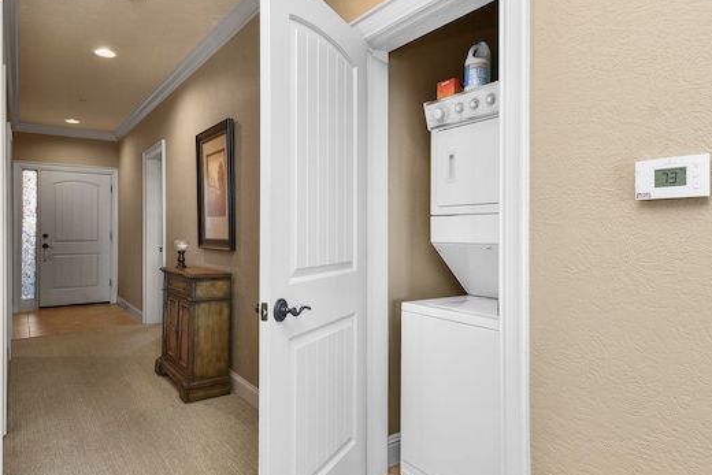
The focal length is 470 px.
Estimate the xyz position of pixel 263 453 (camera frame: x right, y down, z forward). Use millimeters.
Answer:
(-283, 662, 1436)

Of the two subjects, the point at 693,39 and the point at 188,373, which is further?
the point at 188,373

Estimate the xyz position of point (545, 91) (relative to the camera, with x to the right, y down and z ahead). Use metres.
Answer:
(0.55, -0.43, 1.36)

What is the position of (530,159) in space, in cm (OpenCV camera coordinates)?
(52, -23, 140)

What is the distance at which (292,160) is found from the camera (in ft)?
5.07

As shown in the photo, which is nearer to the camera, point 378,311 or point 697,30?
point 697,30

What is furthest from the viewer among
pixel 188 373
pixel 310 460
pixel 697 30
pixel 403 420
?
pixel 188 373

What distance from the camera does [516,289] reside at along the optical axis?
1437 mm

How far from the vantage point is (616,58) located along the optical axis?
1208 mm

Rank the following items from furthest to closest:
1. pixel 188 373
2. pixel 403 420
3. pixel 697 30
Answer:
pixel 188 373 > pixel 403 420 > pixel 697 30

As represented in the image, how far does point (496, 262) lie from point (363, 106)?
909mm

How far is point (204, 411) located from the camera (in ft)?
9.81

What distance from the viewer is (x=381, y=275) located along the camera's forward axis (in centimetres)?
215

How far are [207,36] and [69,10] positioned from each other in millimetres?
913

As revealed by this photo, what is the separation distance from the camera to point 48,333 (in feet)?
17.1

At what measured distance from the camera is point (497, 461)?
1719 mm

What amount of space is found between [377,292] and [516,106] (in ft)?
3.40

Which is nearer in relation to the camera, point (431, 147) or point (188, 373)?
point (431, 147)

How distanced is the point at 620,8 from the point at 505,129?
1.37 feet

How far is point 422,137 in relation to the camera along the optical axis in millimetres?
2370

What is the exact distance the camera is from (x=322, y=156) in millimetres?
1724

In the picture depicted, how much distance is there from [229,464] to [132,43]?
3.22m

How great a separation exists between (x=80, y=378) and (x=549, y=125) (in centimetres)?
380
